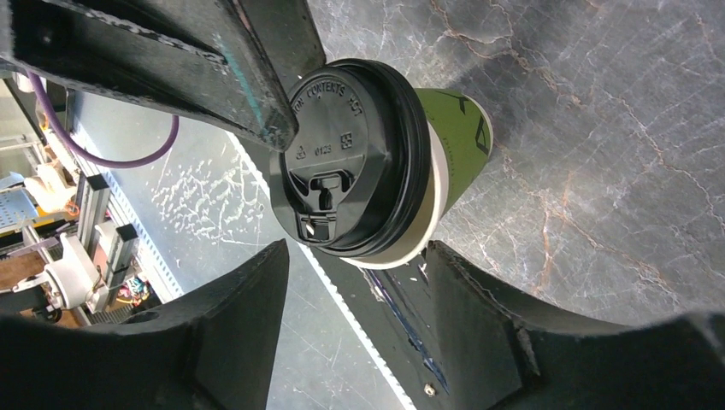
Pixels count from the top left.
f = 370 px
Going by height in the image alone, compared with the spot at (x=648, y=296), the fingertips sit higher.
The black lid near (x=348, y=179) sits 1.1 in from the gripper's fingertips.
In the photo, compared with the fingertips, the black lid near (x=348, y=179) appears higher.
